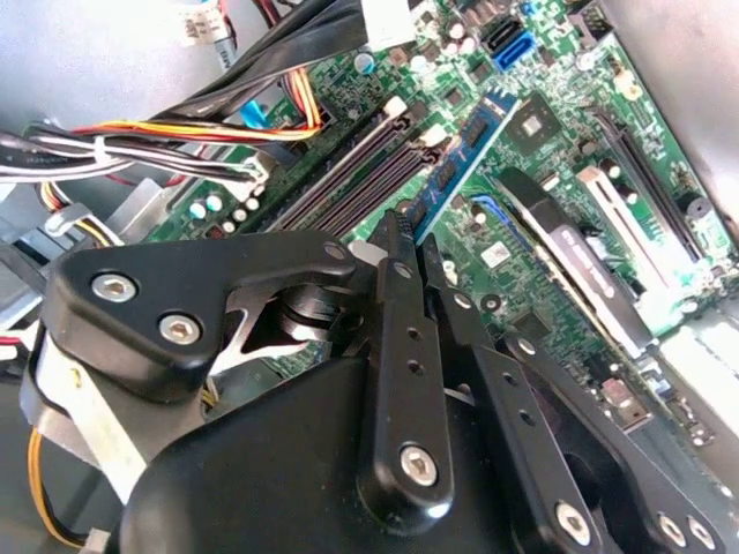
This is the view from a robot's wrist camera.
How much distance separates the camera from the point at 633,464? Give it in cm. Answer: 9.1 centimetres or so.
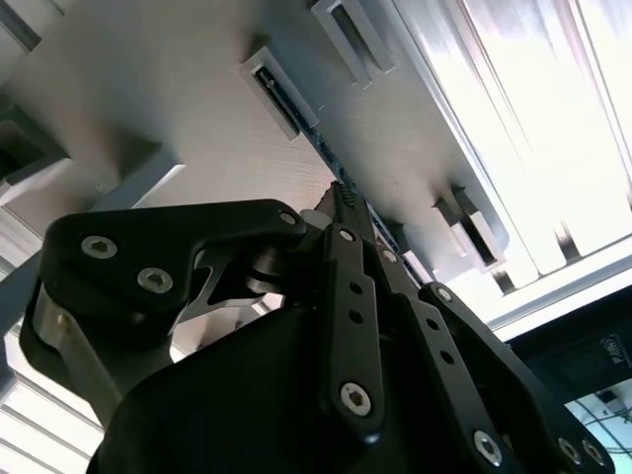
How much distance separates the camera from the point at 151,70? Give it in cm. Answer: 17.2 centimetres or so.
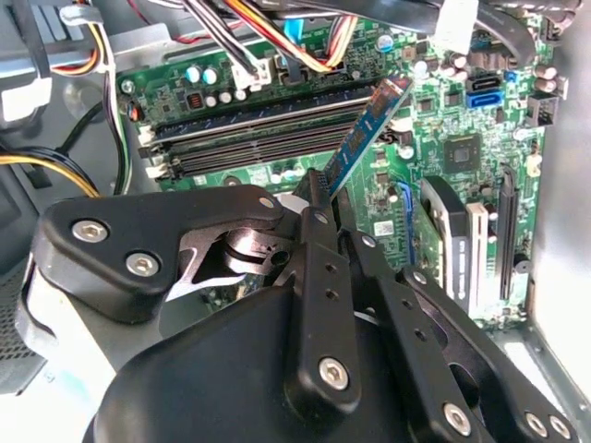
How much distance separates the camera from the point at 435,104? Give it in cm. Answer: 21.2 centimetres or so.
